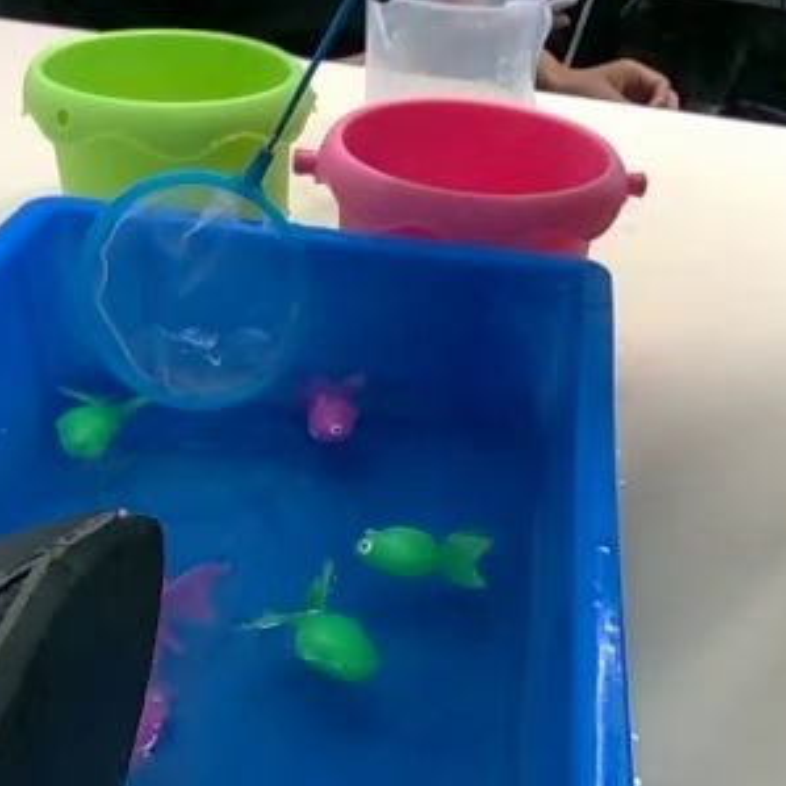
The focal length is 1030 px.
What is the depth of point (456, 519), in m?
0.304
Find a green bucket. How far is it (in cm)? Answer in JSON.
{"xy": [109, 130], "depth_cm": 35.4}
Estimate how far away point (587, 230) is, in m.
0.345
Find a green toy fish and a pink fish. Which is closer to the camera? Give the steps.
Green toy fish: at (400, 550), depth: about 27.6 cm
Pink fish: at (329, 398), depth: about 33.3 cm
Comparison: 27.6 < 33.3
Answer: green toy fish
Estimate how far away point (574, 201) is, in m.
0.336
